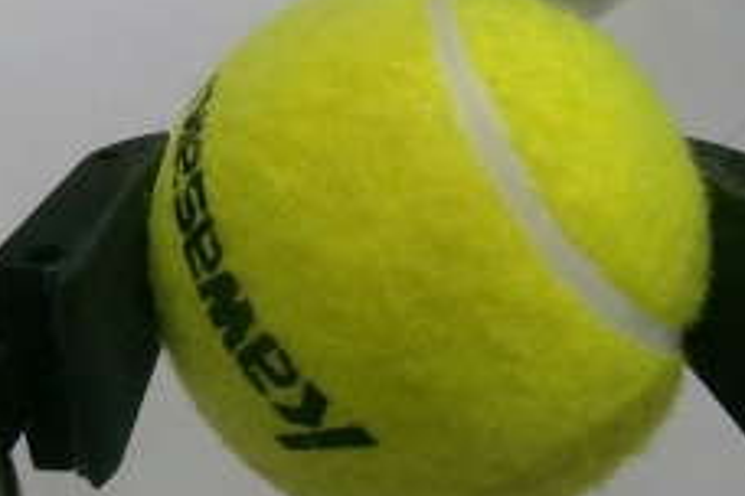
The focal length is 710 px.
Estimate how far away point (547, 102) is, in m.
0.073
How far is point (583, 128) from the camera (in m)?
0.073
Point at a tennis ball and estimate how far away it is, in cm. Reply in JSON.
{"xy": [429, 213], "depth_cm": 6.9}
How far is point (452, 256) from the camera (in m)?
0.069
